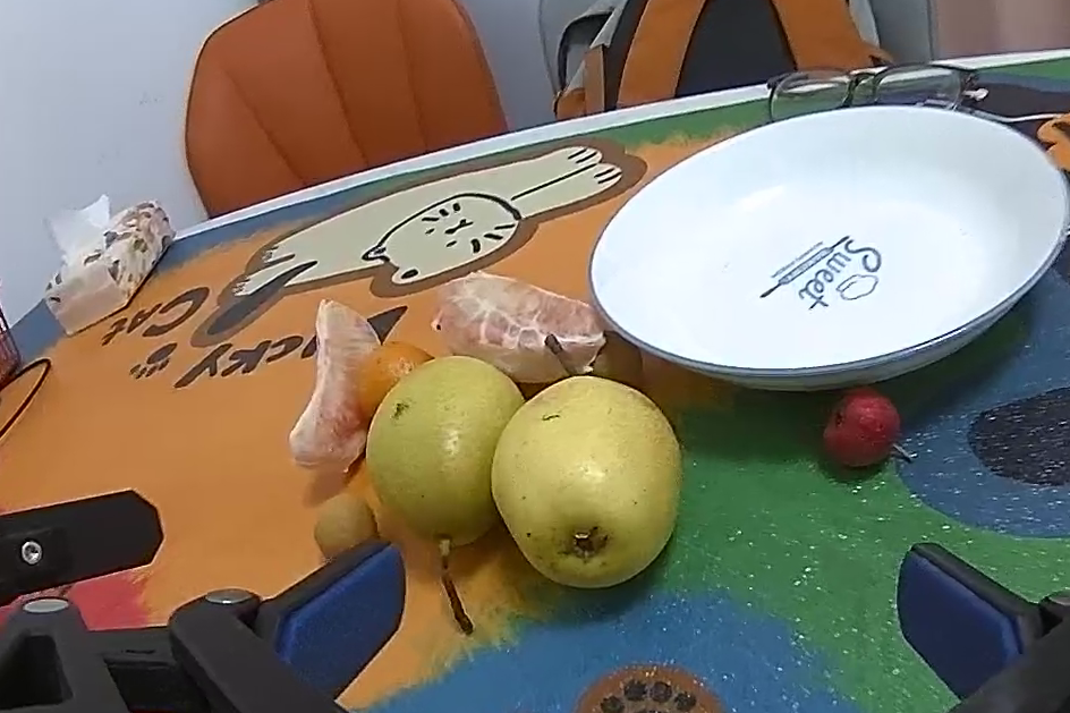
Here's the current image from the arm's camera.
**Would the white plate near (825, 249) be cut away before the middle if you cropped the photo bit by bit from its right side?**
yes

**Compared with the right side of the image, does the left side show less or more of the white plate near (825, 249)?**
less

